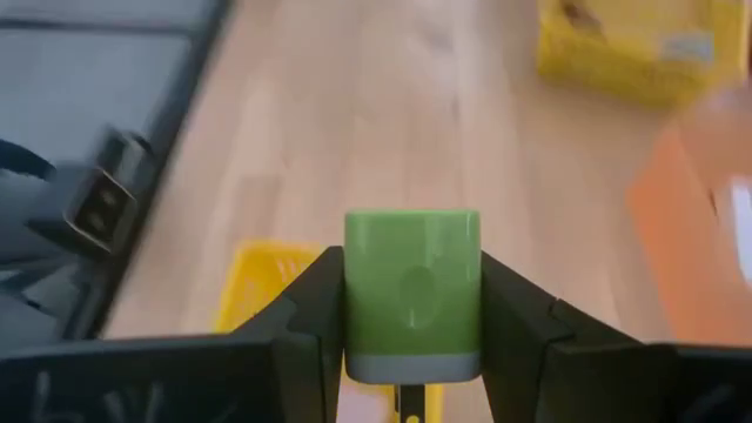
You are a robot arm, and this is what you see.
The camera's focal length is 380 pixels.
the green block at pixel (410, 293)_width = 3 centimetres.
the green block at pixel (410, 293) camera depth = 8 centimetres.
